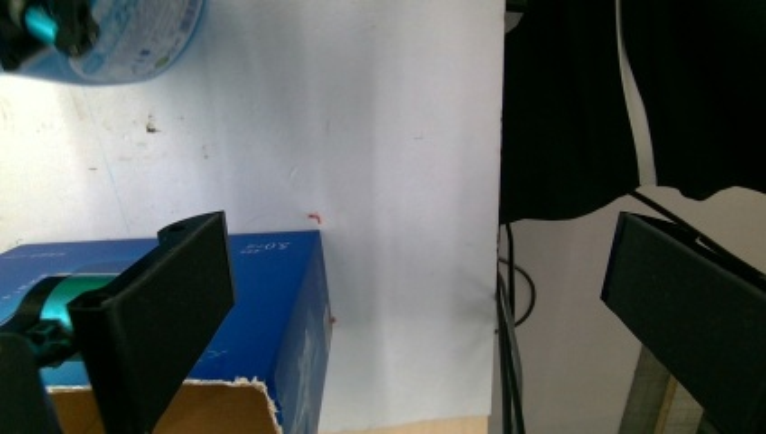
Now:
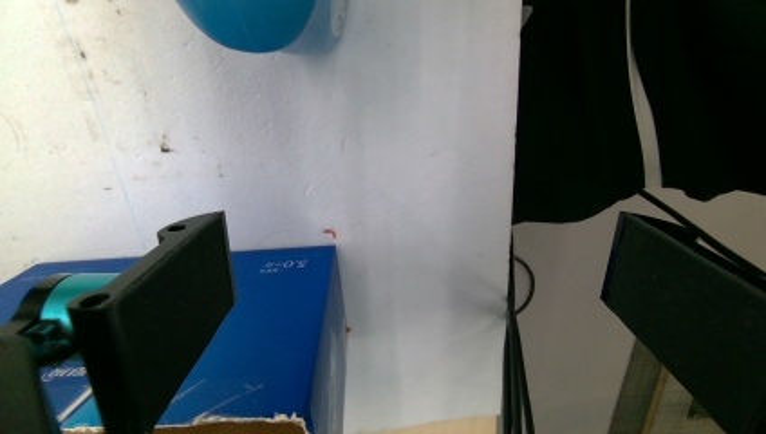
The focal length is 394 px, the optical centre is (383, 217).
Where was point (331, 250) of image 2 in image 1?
[315, 235]
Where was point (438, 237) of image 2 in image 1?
[423, 225]
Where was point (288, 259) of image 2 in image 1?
[270, 241]
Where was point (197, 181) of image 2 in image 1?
[182, 163]
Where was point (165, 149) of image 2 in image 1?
[150, 129]
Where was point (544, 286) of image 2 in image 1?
[546, 298]
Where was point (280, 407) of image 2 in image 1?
[242, 372]
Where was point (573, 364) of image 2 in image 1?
[576, 379]
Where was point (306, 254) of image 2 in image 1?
[289, 237]
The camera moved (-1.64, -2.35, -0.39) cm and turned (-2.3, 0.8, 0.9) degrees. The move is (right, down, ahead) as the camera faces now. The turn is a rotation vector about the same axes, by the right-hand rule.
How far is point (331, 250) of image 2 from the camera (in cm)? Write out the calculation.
In image 1: (315, 235)
Lens distortion: small
With the camera's turn undone = (315, 235) rotated by (2.3, -0.8, -0.9) degrees = (310, 220)
Disparity in y = 220 - 250 = -30 px
Pixels from centre = 220 - 217 = 3 px
Depth = (focal length * move down - pixels from centre * move ahead) / disparity = (394 * (-2.35) - 3 * (-0.39)) / (-30) = (-925.9 - (-1.17)) / (-30) = -924.73 / (-30) = 30.8 cm
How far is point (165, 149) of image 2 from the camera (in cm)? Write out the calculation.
In image 1: (150, 129)
Lens distortion: small
With the camera's turn undone = (150, 129) rotated by (2.3, -0.8, -0.9) degrees = (139, 115)
Disparity in y = 115 - 149 = -34 px
Pixels from centre = 115 - 217 = -102 px
Depth = (focal length * move down - pixels from centre * move ahead) / disparity = (394 * (-2.35) - (-102) * (-0.39)) / (-34) = (-925.9 - 39.78) / (-34) = -965.68 / (-34) = 28.4 cm
